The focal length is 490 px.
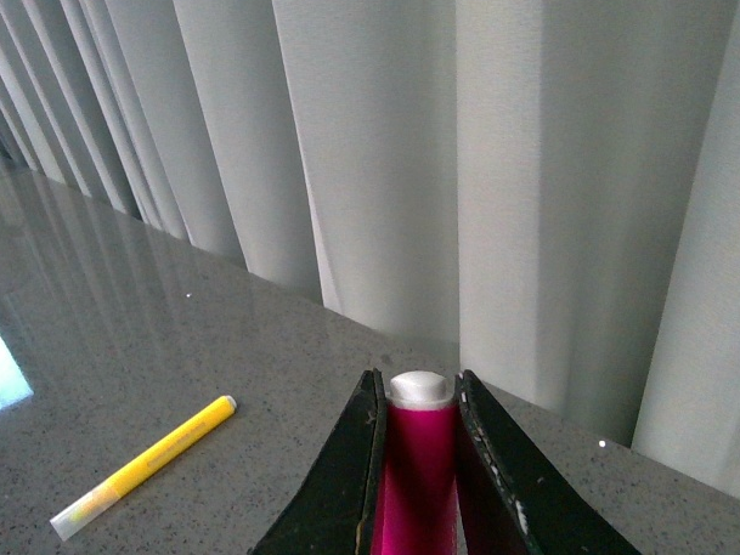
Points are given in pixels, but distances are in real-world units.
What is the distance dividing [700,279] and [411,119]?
8.55 inches

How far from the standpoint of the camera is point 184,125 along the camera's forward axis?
0.565m

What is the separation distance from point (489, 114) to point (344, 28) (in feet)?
0.424

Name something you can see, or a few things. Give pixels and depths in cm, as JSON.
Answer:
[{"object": "pink pen", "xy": [419, 469], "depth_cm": 8.8}]

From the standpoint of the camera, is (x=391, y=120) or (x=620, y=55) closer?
(x=620, y=55)

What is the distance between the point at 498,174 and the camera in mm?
288

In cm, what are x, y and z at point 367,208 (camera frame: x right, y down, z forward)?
(-0.2, -5.8, 41.0)

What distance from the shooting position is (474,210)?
0.316 metres

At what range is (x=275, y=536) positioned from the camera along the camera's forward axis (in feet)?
0.193

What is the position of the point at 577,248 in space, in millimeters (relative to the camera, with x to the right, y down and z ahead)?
(134, -19, 313)

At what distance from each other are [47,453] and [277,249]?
0.944 feet

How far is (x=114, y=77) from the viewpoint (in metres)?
0.588

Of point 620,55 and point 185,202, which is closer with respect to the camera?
point 620,55

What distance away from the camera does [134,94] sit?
0.592 metres

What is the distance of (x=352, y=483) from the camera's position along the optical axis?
67 millimetres

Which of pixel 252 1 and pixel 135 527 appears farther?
pixel 252 1

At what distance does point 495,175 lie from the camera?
290mm

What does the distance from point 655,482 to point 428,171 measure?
0.862 ft
